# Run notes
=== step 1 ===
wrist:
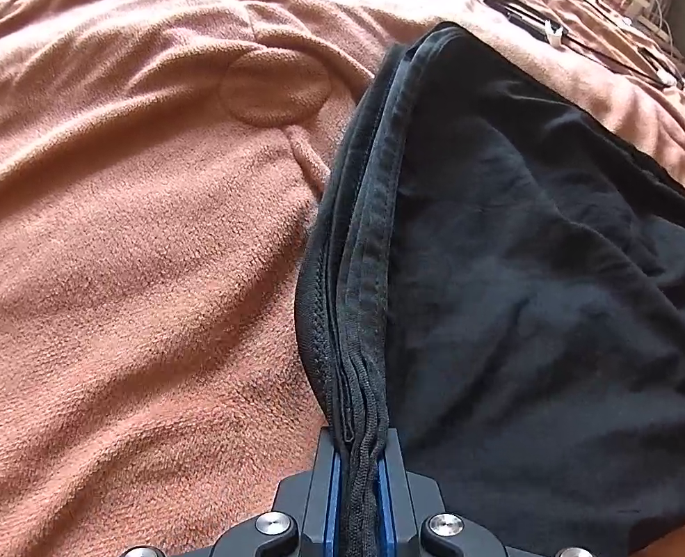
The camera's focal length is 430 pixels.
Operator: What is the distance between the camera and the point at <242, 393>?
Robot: About 12.8 centimeters
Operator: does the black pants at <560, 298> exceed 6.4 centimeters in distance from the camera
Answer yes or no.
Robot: Yes
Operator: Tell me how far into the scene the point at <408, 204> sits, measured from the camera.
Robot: About 17.4 centimeters
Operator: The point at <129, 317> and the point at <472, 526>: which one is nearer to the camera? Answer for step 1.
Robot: The point at <472, 526>
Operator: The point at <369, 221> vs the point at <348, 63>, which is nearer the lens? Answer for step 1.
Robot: The point at <369, 221>
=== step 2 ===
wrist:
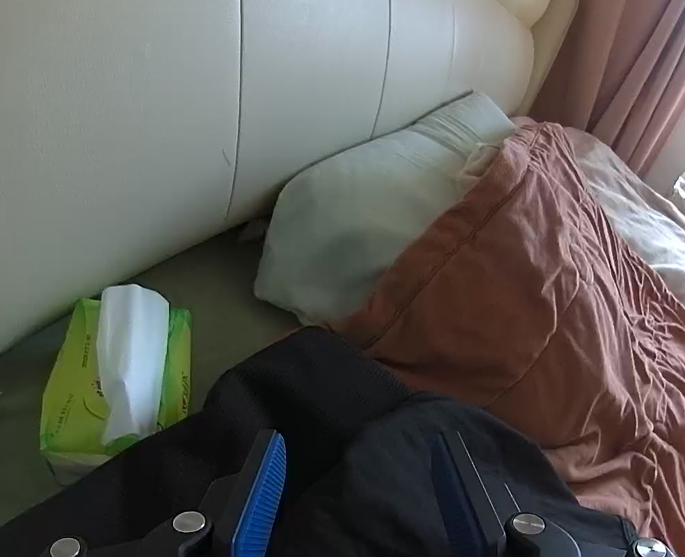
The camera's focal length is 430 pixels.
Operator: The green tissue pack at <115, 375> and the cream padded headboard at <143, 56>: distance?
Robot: About 18.3 centimeters
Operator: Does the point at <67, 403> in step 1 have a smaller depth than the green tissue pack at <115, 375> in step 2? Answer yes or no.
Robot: Yes
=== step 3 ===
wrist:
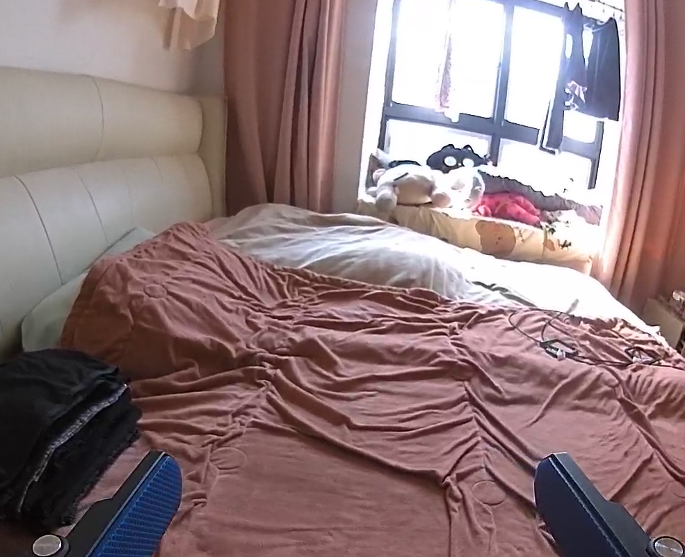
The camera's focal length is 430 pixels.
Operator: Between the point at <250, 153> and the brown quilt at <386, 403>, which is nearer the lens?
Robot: The brown quilt at <386, 403>
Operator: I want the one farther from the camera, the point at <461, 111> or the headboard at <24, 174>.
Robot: The point at <461, 111>
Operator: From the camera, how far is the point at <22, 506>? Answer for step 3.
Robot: About 31.1 centimeters
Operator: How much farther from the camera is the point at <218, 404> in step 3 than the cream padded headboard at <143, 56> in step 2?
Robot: 49.3 centimeters
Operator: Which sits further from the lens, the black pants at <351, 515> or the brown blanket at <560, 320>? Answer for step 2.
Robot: The brown blanket
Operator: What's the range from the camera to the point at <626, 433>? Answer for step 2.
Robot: About 39.1 centimeters
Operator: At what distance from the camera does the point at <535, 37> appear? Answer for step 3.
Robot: About 229.8 centimeters
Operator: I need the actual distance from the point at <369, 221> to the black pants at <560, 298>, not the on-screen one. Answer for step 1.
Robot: About 8.1 centimeters
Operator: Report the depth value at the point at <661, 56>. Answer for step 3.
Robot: About 143.2 centimeters
